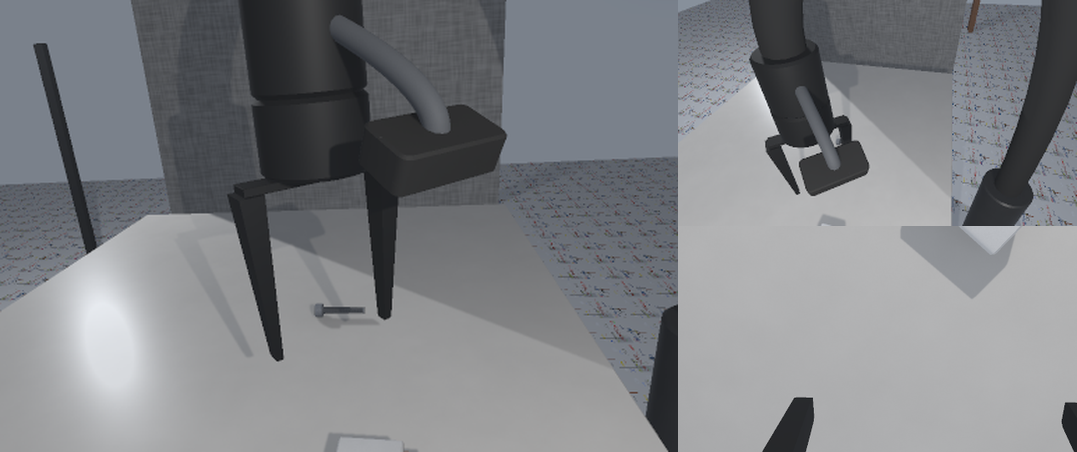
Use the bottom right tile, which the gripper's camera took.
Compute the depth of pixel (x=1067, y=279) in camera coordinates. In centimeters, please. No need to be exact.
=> about 21 cm
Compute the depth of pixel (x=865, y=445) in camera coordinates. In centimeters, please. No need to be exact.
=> about 26 cm
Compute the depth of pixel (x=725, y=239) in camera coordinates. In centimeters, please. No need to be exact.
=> about 21 cm
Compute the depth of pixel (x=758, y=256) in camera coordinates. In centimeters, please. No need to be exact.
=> about 22 cm
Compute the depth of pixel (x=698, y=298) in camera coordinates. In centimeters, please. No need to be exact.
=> about 23 cm
